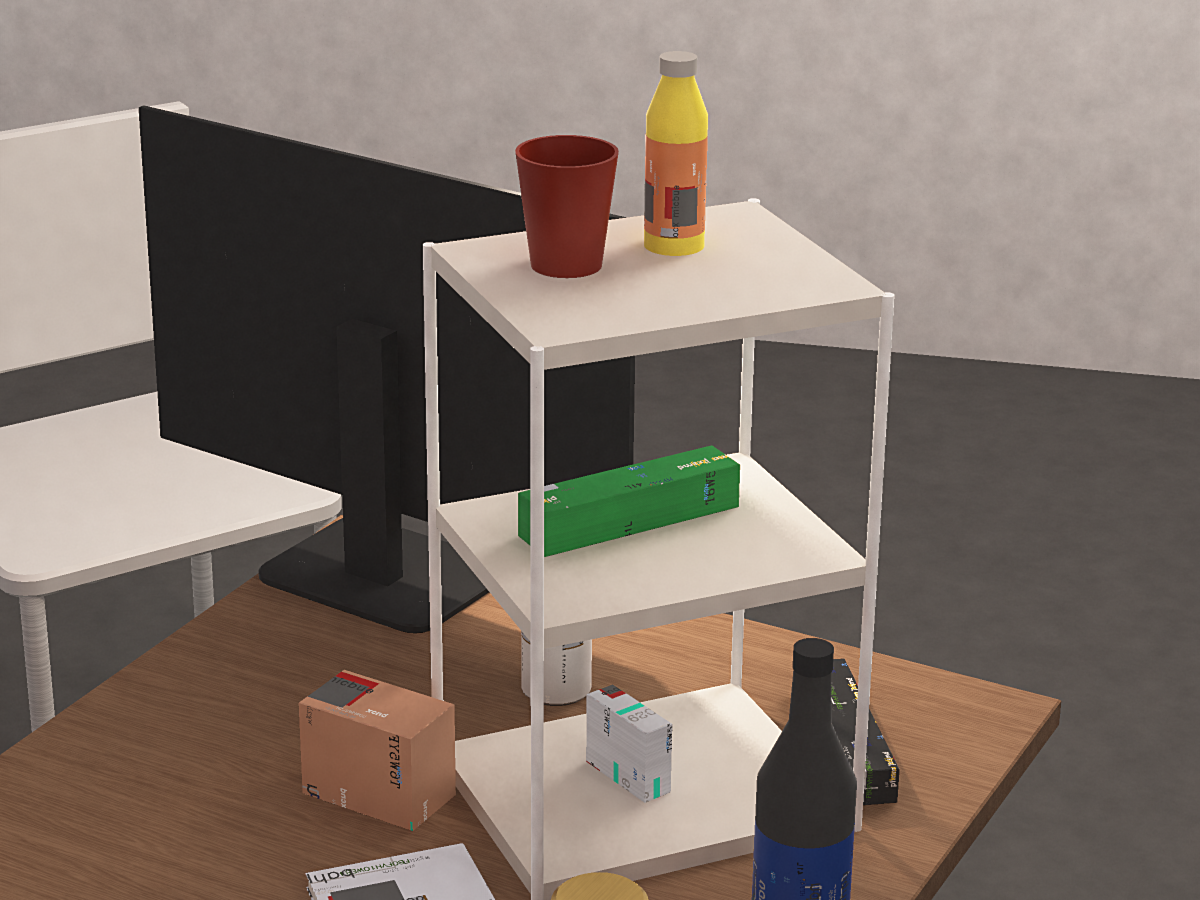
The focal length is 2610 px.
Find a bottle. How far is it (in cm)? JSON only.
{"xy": [806, 794], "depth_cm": 194.6}
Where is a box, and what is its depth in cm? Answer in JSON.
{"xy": [629, 743], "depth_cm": 225.4}
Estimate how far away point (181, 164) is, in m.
2.626
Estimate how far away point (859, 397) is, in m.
4.617
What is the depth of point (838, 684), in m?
2.413
